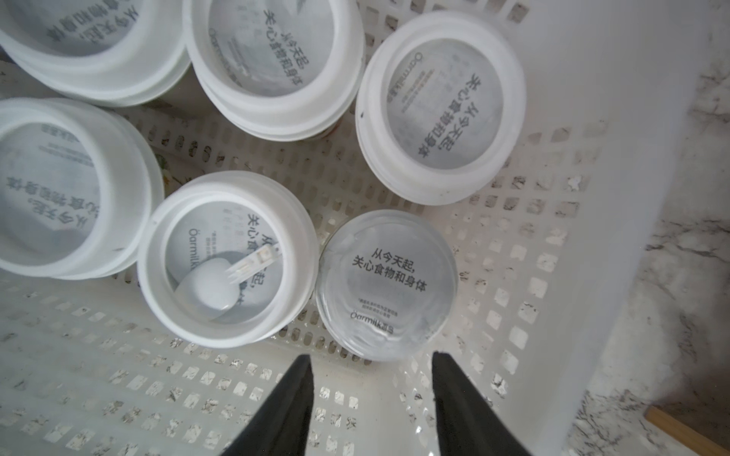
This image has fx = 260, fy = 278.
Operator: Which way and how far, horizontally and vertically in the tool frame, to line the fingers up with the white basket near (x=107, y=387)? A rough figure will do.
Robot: left: 14 cm, down: 4 cm
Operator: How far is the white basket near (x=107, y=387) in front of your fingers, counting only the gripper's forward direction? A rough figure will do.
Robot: 2 cm
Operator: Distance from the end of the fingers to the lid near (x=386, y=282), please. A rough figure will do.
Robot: 4 cm
